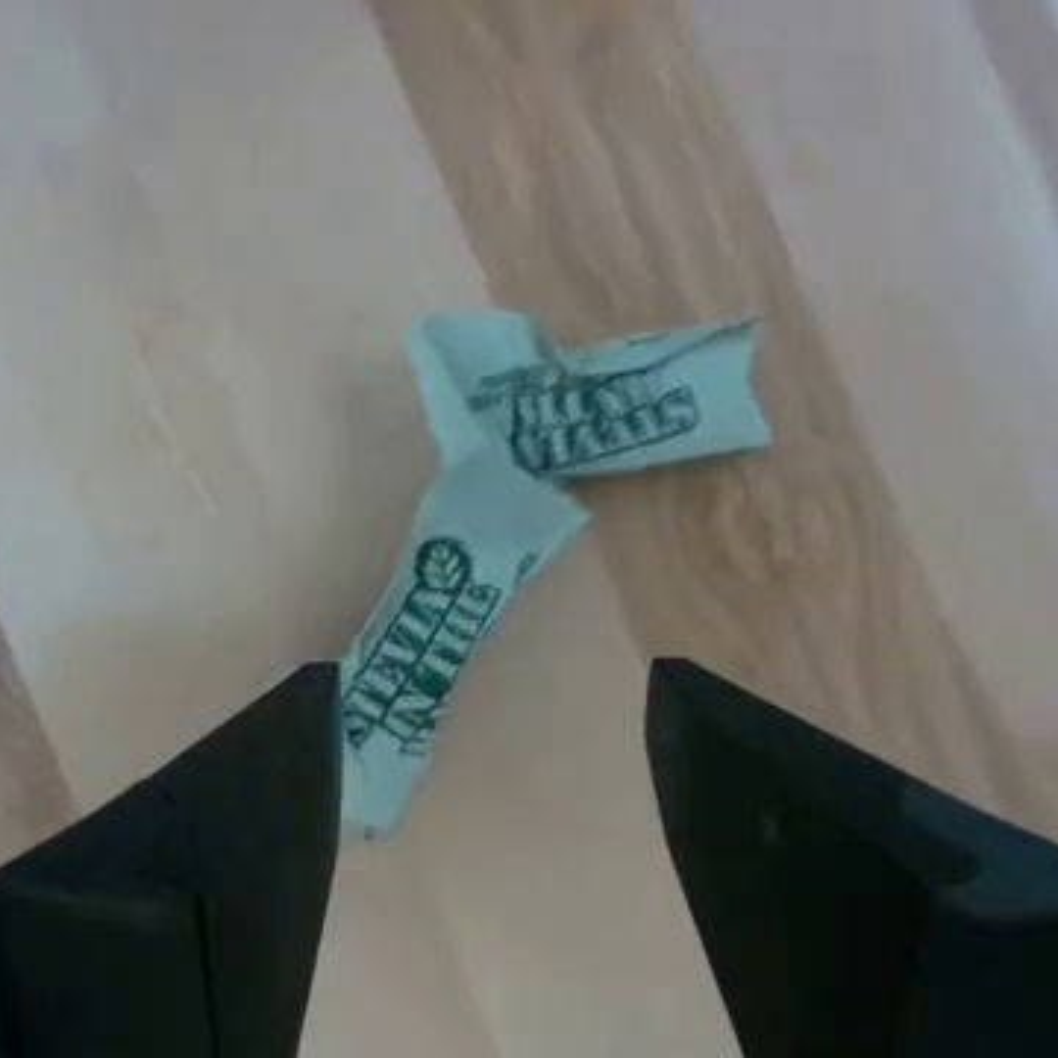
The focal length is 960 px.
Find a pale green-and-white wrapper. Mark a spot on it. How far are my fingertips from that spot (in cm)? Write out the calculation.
Where the fingertips would meet: pixel (506, 705), depth ~ 11.0 cm
Pale green-and-white wrapper: pixel (624, 407), depth ~ 13.7 cm
Ahead = object depth - fingertip depth = 13.7 - 11.0 = 2.7 cm
Right of the fingertips ~ 1.9 cm
Down from the fingertips ~ -3.8 cm
Straight-line distance = sqrt(ahead**2 + right**2 + down**2) = sqrt(2.7**2 + 1.9**2 + (-3.8)**2) = 5.0 cm
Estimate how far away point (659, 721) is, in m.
0.100
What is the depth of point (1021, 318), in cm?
14.6
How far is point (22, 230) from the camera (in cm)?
13.9
